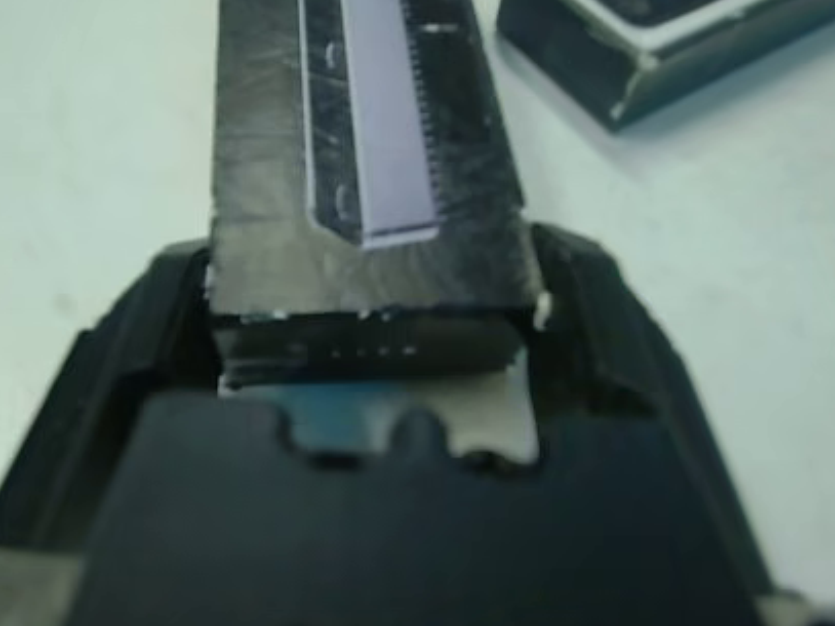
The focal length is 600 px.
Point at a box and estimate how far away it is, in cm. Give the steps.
Pixel: (372, 251)
Edges: (216, 142), (507, 142)
Size in the image = 507 - 216 = 291 px
Real size ≈ 5.0 cm
Distance from the camera = focal length × real size / size in the image = 600 × 5.0 / 291 = 10.3 cm
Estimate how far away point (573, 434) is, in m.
0.057
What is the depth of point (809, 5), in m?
0.155
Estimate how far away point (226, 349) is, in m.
0.094
